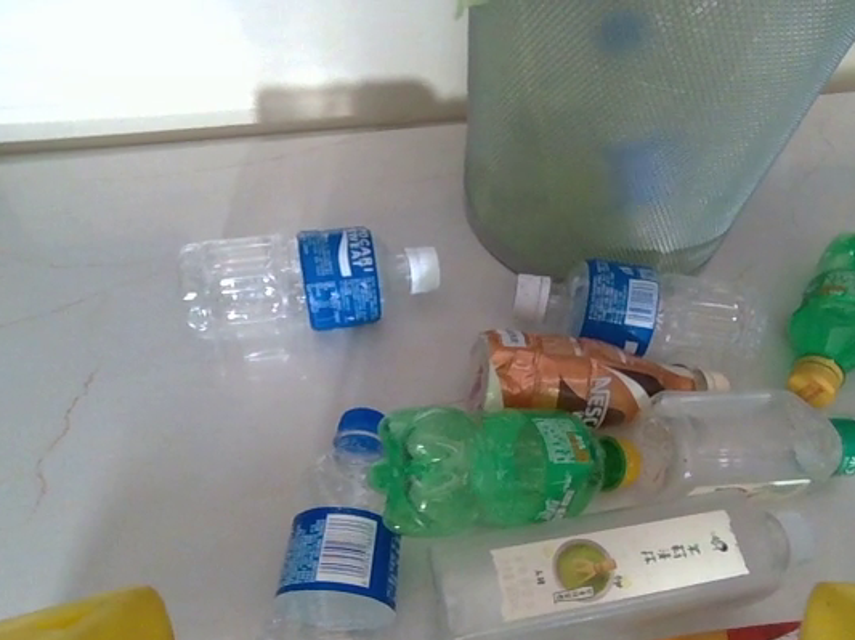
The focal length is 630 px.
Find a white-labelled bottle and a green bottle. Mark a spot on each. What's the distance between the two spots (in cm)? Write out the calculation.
White-labelled bottle: pixel (618, 570), depth ≈ 29.6 cm
Green bottle: pixel (499, 469), depth ≈ 29.3 cm
Difference across the image ≈ 7.4 cm
Depth difference = 29.6 − 29.3 = 0.3 cm
Total distance = √(difference across the image² + depth difference²) = √(7.4² + 0.3²) = 7.4 cm
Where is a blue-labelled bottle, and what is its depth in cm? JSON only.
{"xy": [332, 578], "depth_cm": 28.4}
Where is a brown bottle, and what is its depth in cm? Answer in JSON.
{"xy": [578, 377], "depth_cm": 36.0}
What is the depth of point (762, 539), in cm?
31.5
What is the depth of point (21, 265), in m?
0.440
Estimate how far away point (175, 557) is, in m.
0.338
